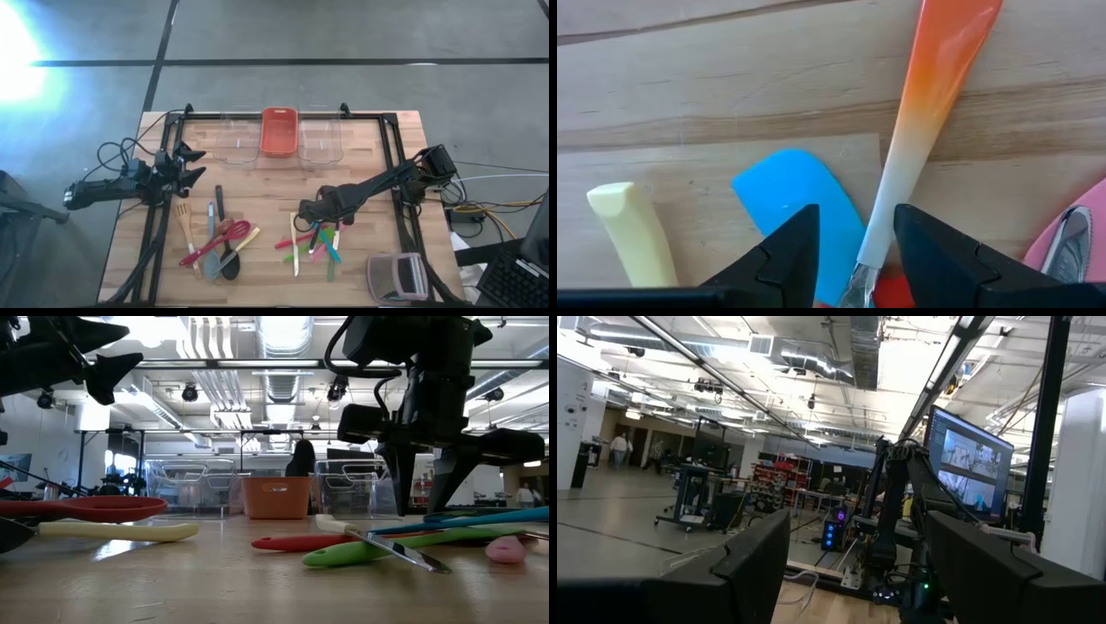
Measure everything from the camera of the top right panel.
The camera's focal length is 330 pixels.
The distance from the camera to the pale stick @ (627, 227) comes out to 13.7 centimeters.
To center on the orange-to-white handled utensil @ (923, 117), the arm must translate right.
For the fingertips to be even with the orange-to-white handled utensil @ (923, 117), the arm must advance 0.9 centimeters.
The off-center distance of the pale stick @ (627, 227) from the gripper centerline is 9.9 centimeters to the left.
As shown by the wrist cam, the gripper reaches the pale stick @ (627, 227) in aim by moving down.
